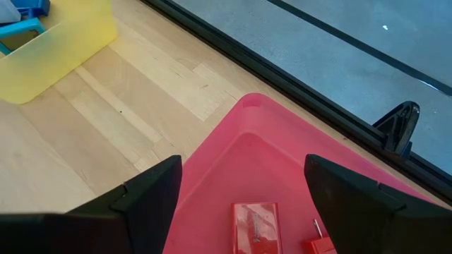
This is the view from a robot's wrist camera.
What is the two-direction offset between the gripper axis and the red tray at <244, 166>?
Right by 1.1 centimeters / down by 8.0 centimeters.
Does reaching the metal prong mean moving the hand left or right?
Right.
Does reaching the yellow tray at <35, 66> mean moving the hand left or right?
Left.
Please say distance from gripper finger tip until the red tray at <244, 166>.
15.8 centimeters.
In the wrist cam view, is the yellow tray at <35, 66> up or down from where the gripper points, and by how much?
Up by 2.8 centimeters.
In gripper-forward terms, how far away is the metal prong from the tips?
9.1 centimeters.
